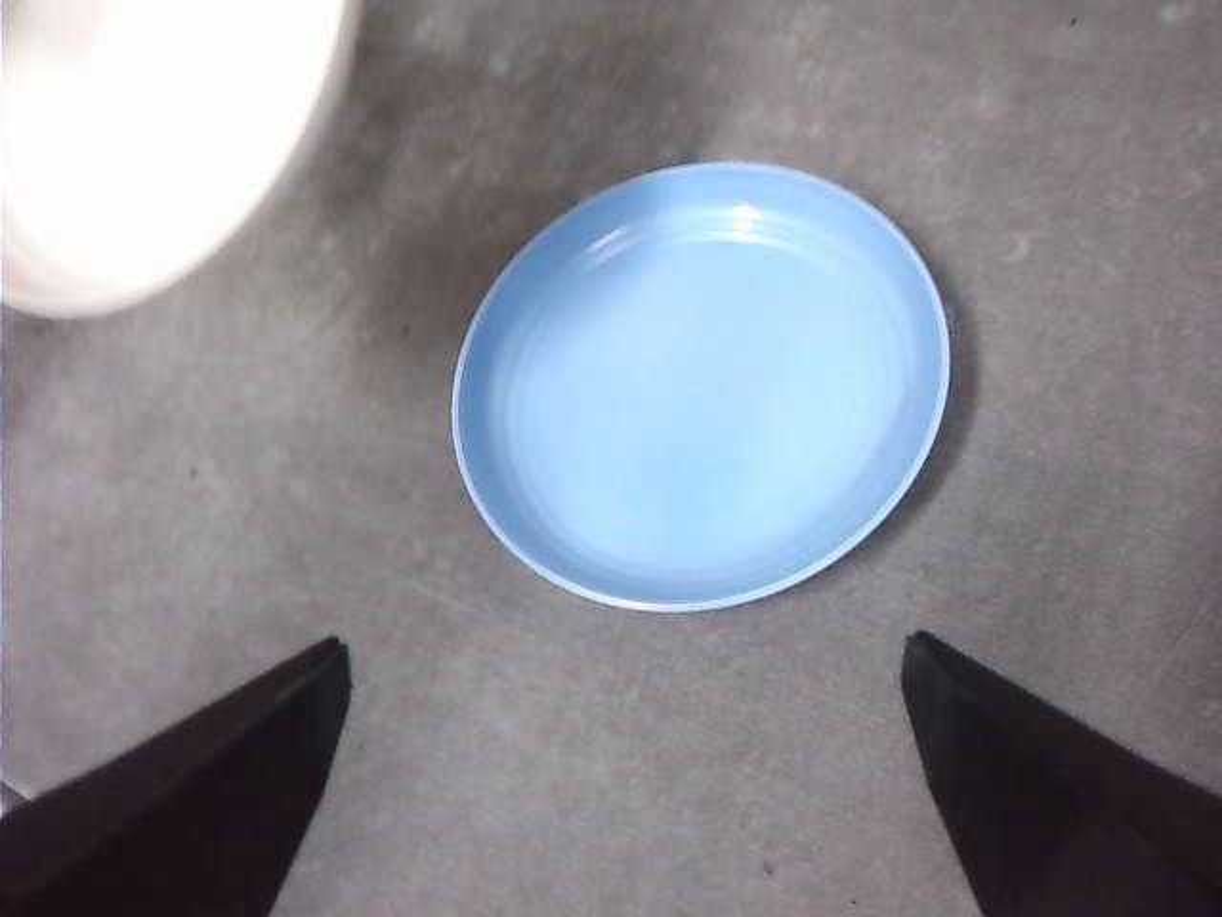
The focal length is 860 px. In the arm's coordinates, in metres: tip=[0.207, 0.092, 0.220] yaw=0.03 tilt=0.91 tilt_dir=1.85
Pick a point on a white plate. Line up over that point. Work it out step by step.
White plate: pixel (155, 132)
Spot straight below the gripper: (799, 817)
Error right in the picture ≈ -0.189 m
Error up in the picture ≈ 0.213 m
Picture right, in the arm's axes = (cos(yaw), sin(yaw)) = (cos(0.03), sin(0.03)) = (1.000, 0.030)
Picture up, in the arm's axes = (-sin(yaw), cos(yaw)) = (-0.030, 1.000)
Move = error right × picture right + error up × picture up = -0.189 × (1.000, 0.030) + 0.213 × (-0.030, 1.000) = (-0.195, 0.207) m
Goal = tip + move = (0.207, 0.092) + (-0.195, 0.207) = (0.012, 0.299) m
Length of the move = √((-0.195)² + 0.207²) = 0.284 m
Already lined up (within 0.02 m)? 0.284 ≥ 0.02, so no
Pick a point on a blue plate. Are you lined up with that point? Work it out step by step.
Blue plate: pixel (703, 383)
Spot straight below the gripper: (799, 817)
Error right in the picture ≈ -0.023 m
Error up in the picture ≈ 0.168 m
Picture right, in the arm's axes = (cos(yaw), sin(yaw)) = (cos(0.03), sin(0.03)) = (1.000, 0.030)
Picture up, in the arm's axes = (-sin(yaw), cos(yaw)) = (-0.030, 1.000)
Move = error right × picture right + error up × picture up = -0.023 × (1.000, 0.030) + 0.168 × (-0.030, 1.000) = (-0.028, 0.167) m
Goal = tip + move = (0.207, 0.092) + (-0.028, 0.167) = (0.179, 0.259) m
Length of the move = √((-0.028)² + 0.167²) = 0.169 m
Lined up (within 0.02 m)? 0.169 ≥ 0.02, so no
